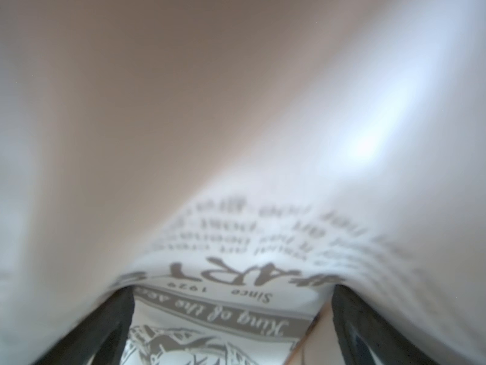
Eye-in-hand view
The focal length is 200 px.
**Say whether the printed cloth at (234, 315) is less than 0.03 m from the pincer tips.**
yes

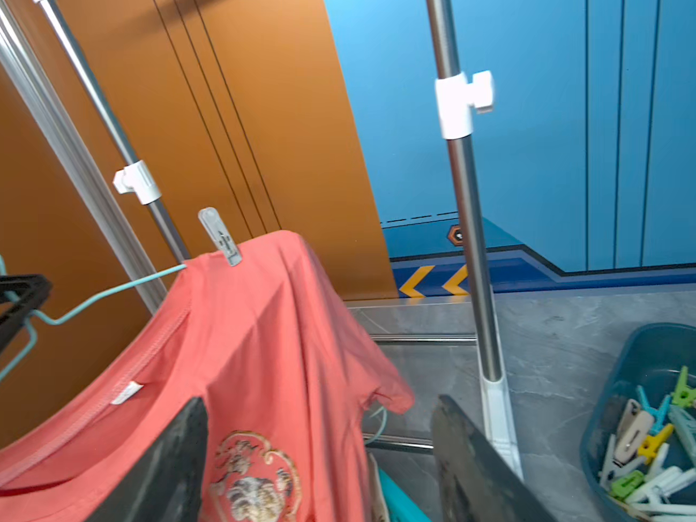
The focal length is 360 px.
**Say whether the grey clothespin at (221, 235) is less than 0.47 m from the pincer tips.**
yes

